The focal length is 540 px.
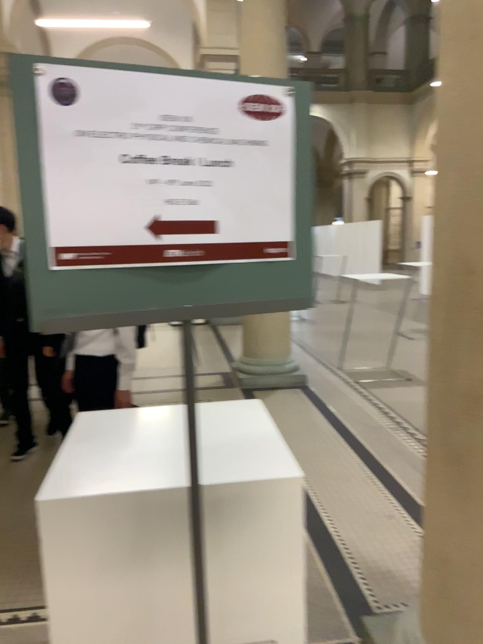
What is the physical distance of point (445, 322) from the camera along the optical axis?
147 centimetres

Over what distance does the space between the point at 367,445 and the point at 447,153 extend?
2.90 m

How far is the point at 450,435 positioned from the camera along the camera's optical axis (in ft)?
4.88

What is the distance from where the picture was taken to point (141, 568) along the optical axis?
4.02 feet

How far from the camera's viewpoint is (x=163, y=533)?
1216mm

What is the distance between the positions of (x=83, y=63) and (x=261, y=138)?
297 mm

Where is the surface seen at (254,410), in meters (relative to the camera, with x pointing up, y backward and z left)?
(-0.30, -1.71, -0.04)

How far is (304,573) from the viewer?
4.09 feet

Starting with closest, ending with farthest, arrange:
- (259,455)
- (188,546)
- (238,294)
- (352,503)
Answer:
(238,294) < (188,546) < (259,455) < (352,503)

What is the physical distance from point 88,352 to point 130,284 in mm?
2061

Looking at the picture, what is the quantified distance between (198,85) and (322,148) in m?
0.23

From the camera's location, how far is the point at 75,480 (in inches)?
49.9

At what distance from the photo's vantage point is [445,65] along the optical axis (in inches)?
54.9

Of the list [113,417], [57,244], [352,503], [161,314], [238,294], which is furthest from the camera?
[352,503]

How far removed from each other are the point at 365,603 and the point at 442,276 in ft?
4.86

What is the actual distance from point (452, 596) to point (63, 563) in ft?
3.61

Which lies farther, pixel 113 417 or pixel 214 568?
pixel 113 417

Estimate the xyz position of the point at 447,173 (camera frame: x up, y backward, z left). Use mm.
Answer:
(366, -1401, -537)

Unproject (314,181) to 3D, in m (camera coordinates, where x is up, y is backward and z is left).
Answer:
(0.24, -0.96, -0.13)

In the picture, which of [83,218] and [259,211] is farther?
[259,211]

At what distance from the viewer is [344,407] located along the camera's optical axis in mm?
4832

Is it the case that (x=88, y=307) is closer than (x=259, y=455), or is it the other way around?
(x=88, y=307)

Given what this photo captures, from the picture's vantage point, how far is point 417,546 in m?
2.54
